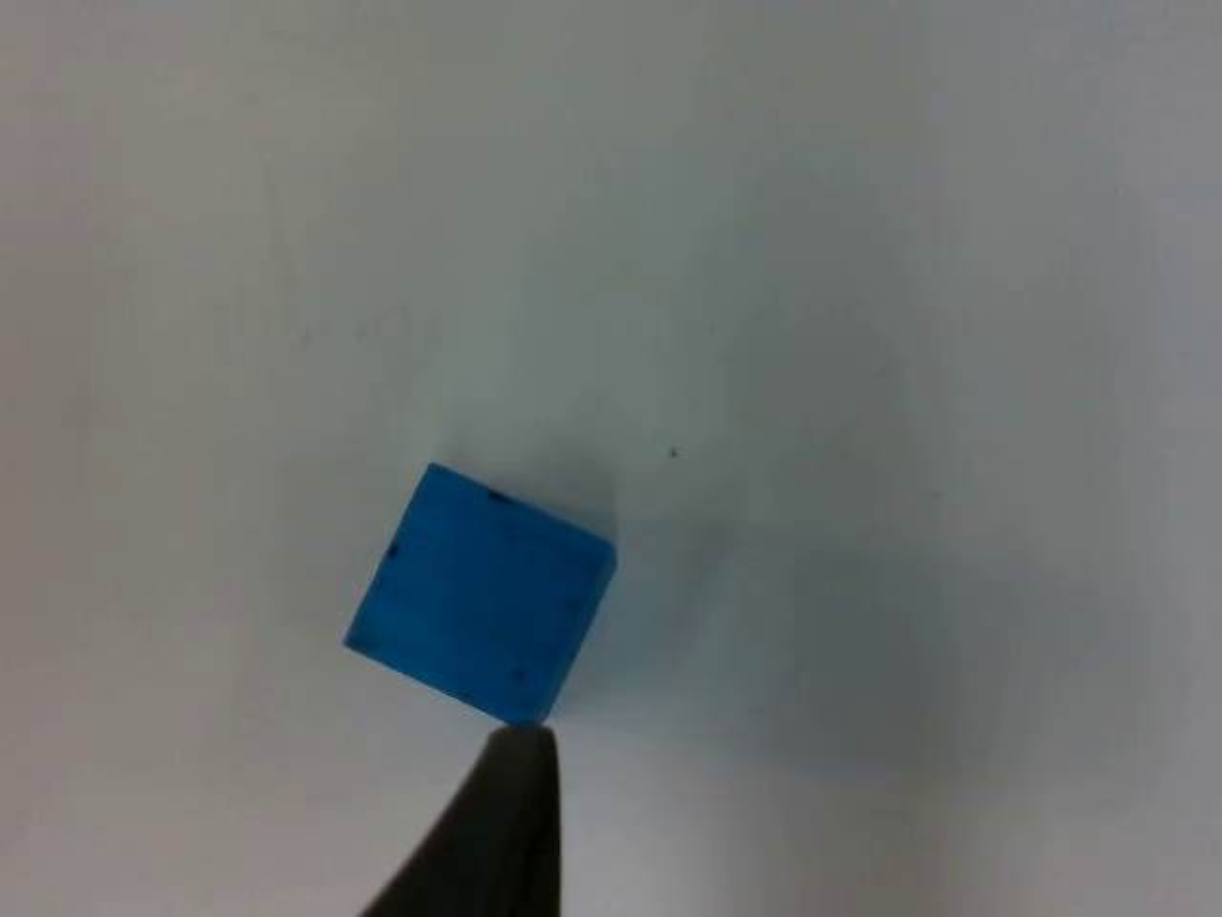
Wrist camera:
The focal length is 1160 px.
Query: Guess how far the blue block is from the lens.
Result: about 280 millimeters
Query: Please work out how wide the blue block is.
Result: about 52 millimeters
